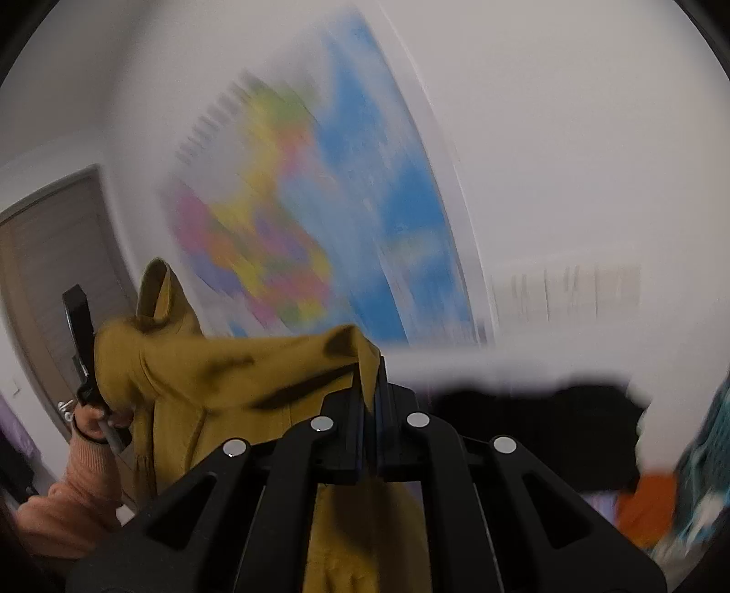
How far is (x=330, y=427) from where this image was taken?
7.4cm

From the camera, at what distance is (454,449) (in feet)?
0.20

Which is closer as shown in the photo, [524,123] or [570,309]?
[524,123]

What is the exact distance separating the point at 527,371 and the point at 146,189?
1.38 m

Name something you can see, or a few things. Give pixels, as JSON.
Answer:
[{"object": "mustard garment", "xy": [219, 374]}]

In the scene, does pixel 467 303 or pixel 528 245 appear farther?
pixel 467 303

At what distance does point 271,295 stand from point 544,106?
2.325ft

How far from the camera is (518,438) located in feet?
1.17

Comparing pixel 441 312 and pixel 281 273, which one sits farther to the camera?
pixel 281 273

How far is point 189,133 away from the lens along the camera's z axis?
22.53 inches

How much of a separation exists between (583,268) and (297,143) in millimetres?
533

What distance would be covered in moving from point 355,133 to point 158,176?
822 millimetres

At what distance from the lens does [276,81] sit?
0.41 metres

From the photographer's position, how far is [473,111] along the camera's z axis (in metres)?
0.32

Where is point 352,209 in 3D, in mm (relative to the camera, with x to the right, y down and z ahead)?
(-27, -147, 477)

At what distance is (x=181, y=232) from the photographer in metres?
0.79

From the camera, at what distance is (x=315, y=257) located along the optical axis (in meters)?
0.57

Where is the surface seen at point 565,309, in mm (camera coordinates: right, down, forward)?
(321, 27, 372)
